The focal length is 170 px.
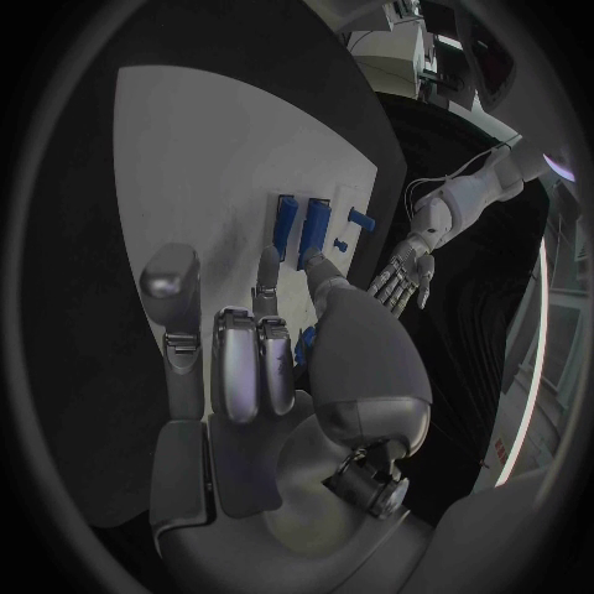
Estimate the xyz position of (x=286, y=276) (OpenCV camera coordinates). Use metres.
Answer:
(-0.009, -0.020, 0.211)

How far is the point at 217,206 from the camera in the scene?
11.4 centimetres

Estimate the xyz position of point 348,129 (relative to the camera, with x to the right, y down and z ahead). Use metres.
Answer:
(0.079, -0.192, 0.186)

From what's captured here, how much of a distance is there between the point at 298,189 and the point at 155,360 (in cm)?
20.5

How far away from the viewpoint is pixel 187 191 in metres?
0.092

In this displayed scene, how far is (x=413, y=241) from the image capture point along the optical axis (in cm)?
35.6

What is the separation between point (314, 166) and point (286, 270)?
10.7 centimetres

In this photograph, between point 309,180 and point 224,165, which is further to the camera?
point 309,180

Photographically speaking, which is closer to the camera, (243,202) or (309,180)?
(243,202)

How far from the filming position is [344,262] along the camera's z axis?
352mm

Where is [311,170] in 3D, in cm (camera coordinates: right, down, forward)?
(2.0, -11.6, 17.0)

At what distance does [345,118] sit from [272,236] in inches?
6.92

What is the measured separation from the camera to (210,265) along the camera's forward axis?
131 mm

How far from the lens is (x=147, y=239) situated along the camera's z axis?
3.26 inches

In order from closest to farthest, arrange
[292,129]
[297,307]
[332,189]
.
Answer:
[292,129]
[332,189]
[297,307]

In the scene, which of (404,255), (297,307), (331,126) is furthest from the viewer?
(404,255)

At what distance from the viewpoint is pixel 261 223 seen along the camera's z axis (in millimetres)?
154

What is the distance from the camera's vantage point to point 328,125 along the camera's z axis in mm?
159

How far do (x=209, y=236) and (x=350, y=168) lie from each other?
0.228 metres

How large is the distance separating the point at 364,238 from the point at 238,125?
39.5 cm

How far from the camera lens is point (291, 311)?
0.264 meters

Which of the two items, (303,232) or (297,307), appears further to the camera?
(297,307)
